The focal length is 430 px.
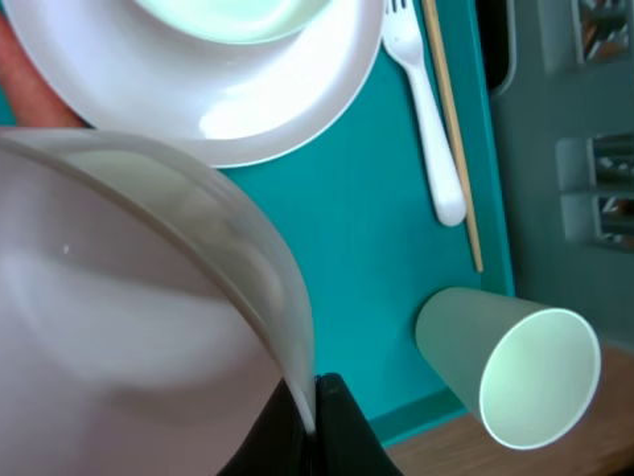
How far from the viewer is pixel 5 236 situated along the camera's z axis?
0.388 feet

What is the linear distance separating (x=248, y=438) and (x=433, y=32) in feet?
0.861

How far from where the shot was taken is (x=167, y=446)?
139mm

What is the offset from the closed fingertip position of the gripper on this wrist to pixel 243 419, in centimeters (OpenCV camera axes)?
(-2.2, 2.6, 4.5)

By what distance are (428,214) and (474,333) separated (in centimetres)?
8.6

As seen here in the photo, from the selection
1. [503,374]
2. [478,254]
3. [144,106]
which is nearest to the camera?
[144,106]

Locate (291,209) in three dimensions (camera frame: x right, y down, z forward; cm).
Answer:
(-1.5, -1.7, 25.8)

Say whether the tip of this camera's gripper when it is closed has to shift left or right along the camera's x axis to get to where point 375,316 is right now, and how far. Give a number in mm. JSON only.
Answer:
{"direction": "right", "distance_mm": 41}

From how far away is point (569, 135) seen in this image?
231 millimetres

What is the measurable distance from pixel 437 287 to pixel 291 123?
14.8cm

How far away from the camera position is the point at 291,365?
0.074m

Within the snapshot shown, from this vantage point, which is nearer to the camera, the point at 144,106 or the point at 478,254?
the point at 144,106

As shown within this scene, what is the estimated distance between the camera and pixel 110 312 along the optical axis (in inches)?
5.56

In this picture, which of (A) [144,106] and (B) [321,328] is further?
(B) [321,328]

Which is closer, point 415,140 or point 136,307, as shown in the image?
point 136,307

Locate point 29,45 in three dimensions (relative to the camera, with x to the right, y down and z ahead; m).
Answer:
(-0.130, -0.087, 0.191)

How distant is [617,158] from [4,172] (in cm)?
25.8

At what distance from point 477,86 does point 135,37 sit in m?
0.198

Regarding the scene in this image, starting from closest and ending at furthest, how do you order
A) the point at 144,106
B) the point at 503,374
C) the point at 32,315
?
the point at 32,315 → the point at 144,106 → the point at 503,374

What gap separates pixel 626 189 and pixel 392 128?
12.7 centimetres

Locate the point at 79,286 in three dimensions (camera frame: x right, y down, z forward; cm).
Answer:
(-7.6, 1.5, 13.6)

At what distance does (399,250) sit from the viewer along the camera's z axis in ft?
0.923

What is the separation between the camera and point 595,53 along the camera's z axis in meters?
0.210

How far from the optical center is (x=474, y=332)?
232 mm

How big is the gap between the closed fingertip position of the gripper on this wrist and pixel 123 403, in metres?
0.082

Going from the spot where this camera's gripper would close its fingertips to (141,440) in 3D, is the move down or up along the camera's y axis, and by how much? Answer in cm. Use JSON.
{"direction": "down", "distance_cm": 3.2}

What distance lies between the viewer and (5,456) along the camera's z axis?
119mm
